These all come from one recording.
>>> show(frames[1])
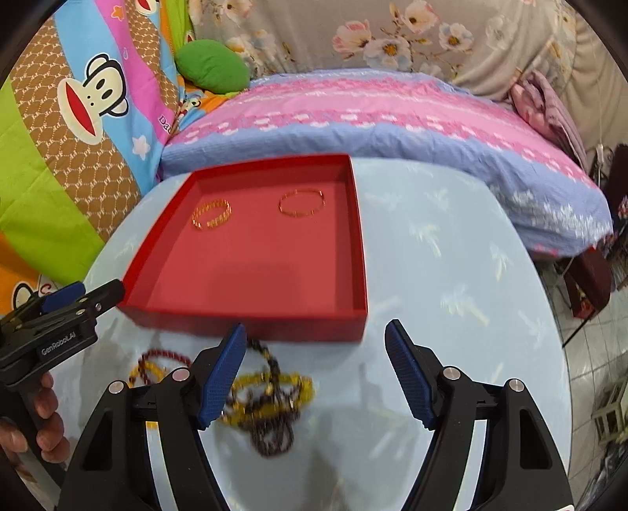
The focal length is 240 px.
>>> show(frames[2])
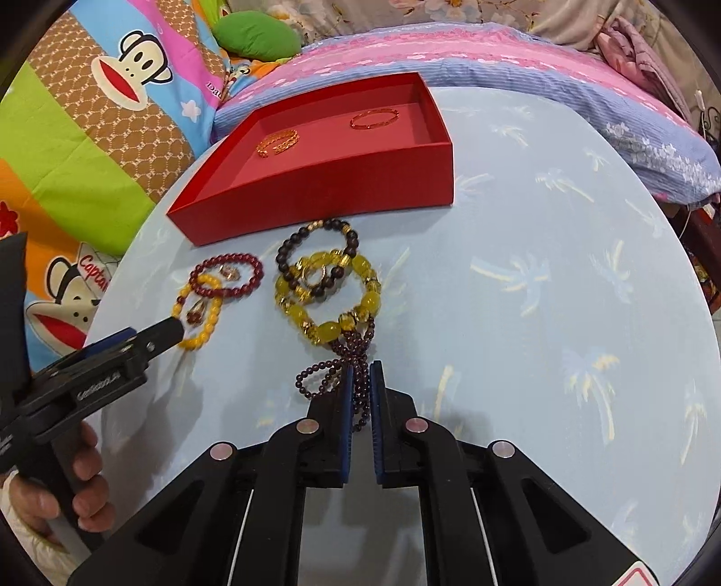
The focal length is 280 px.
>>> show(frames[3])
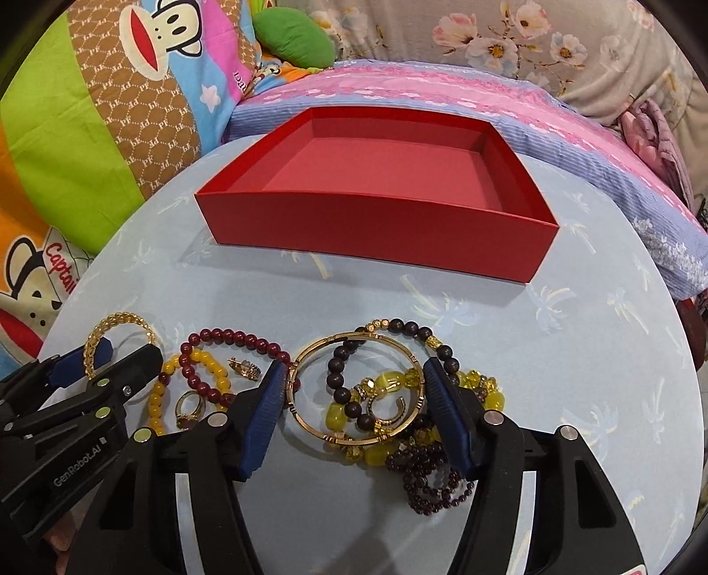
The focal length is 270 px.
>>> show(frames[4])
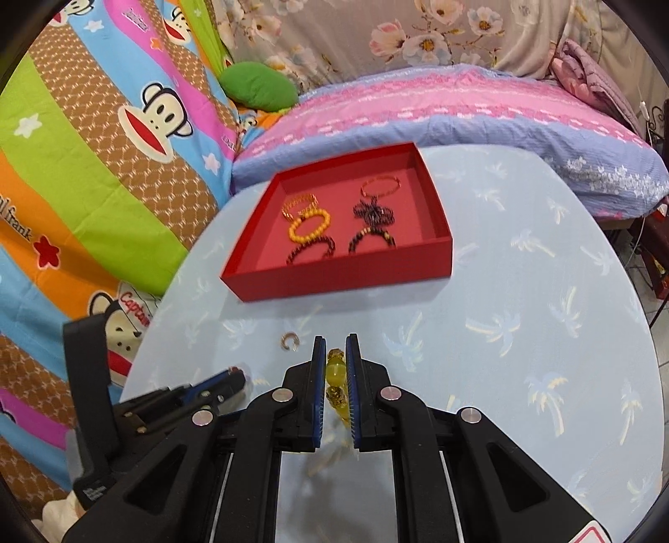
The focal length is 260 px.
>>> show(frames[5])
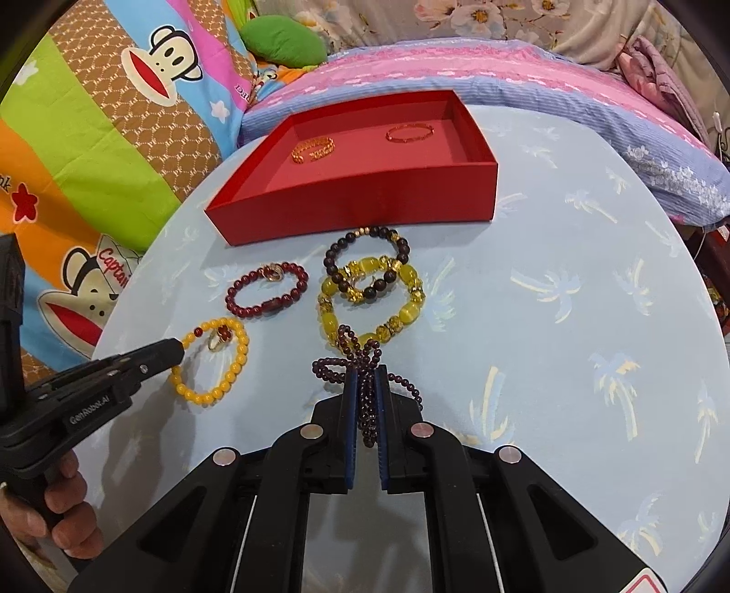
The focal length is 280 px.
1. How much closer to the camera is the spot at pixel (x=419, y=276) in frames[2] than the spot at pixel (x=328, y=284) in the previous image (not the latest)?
95 mm
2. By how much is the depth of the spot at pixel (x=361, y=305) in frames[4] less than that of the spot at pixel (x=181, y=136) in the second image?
127 mm
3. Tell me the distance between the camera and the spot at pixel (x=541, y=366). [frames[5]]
132 mm
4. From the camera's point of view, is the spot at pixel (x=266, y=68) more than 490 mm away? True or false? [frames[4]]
true
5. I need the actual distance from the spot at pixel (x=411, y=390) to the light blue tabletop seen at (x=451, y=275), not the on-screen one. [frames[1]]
183 mm
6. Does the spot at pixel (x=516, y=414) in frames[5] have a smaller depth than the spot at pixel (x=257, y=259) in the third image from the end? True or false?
true
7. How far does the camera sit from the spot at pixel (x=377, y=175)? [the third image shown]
253 mm
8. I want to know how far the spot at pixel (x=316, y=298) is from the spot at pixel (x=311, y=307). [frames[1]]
11 mm
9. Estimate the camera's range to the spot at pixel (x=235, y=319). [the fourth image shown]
293 mm
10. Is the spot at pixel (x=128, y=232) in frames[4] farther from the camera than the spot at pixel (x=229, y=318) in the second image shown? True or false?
true
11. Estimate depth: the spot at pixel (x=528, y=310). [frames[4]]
183 mm
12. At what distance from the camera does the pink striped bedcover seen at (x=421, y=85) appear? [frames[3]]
484 mm
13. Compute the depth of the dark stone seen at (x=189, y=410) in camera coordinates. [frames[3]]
121 mm
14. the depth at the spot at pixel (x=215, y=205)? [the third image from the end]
166 mm
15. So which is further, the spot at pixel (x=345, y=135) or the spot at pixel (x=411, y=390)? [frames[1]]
the spot at pixel (x=345, y=135)
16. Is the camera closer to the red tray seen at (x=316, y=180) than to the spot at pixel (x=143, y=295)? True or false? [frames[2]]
true
